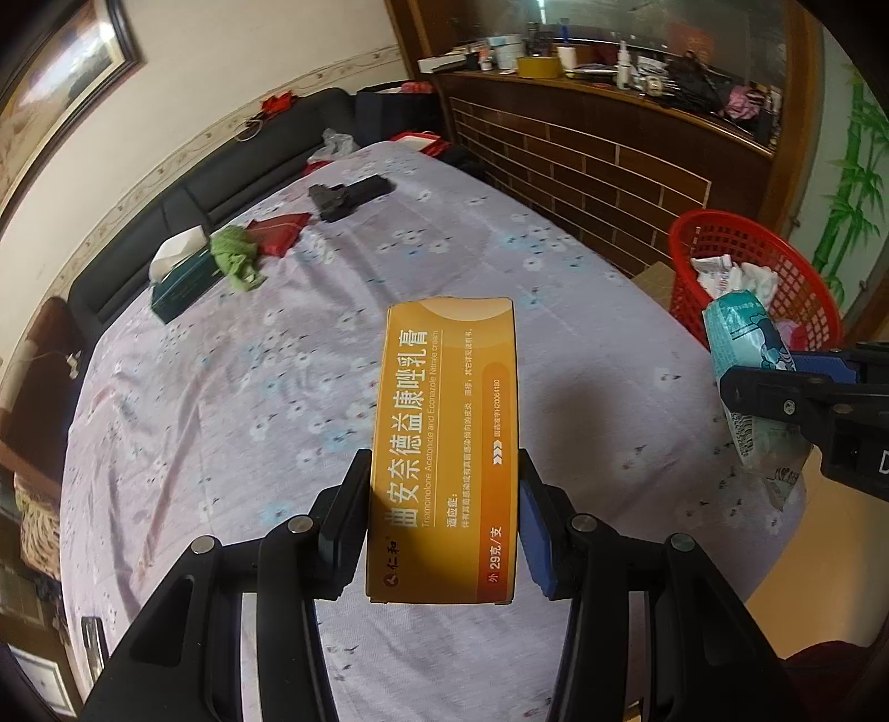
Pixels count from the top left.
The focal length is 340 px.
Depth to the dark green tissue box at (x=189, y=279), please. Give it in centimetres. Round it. Approximately 40 centimetres.
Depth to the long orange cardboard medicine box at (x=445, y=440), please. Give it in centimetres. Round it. Approximately 10 centimetres.
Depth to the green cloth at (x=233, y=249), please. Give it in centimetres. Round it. Approximately 39 centimetres.
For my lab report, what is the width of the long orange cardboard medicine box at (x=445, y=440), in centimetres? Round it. Best guess: 4 centimetres.
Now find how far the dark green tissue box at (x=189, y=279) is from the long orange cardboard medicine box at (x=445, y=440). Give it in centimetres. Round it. Estimated: 52 centimetres.
